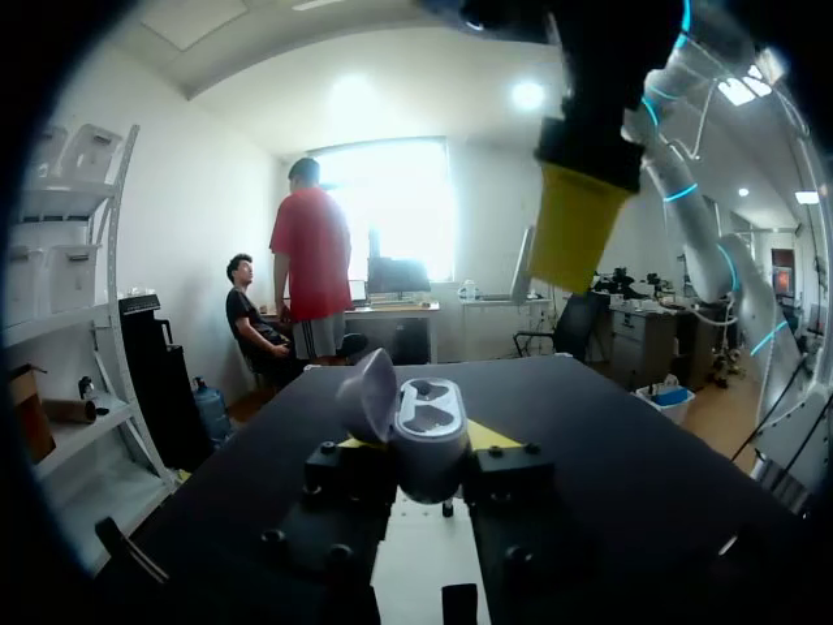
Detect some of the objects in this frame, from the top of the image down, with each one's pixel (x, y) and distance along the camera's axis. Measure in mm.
1. computer monitor: [385, 275]; 2438 mm
2. computer monitor: [358, 293]; 2496 mm
3. black office chair: [572, 333]; 1384 mm
4. gray drawer cabinet: [643, 343]; 1297 mm
5. blue water jug: [210, 401]; 1189 mm

